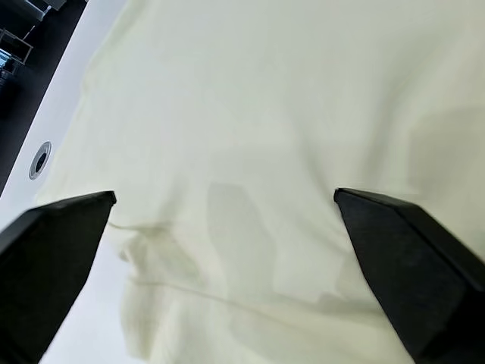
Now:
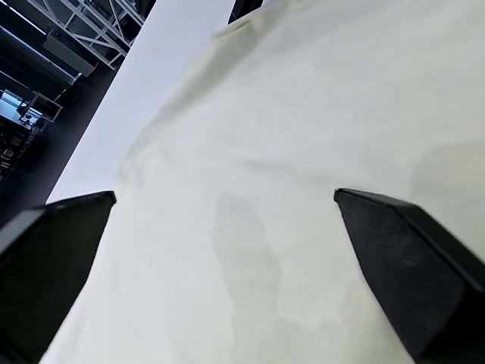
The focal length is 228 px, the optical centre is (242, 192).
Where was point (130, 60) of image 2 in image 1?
out of view
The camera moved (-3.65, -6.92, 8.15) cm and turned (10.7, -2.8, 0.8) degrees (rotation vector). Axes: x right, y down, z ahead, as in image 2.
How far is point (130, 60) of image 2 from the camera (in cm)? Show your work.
Same point in image 1: out of view, so can't triangulate
Estimated depth ≈ 49.4 cm
